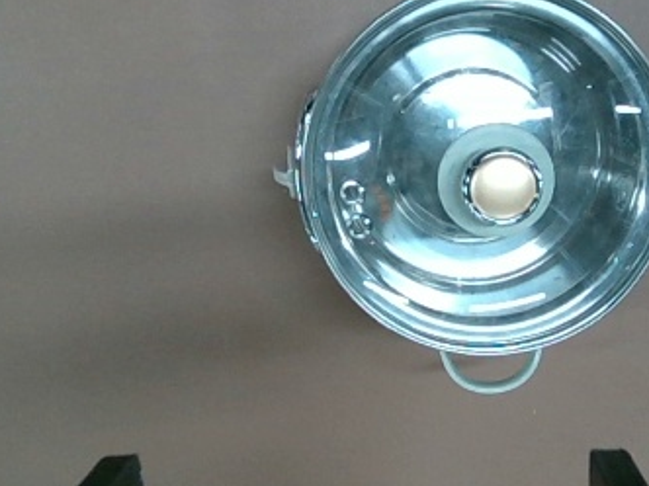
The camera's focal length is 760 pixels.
How far is the spot at pixel (507, 405) from me, looking through this camera in cm? Return JSON.
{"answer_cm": 64.2}
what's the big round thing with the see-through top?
a pot with a glass lid
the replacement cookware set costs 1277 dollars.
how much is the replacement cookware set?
it costs 1277 dollars.
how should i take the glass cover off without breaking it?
lift it straight up by the center knob and set it down gently, since glass can crack if it's knocked.
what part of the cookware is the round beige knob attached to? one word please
lid
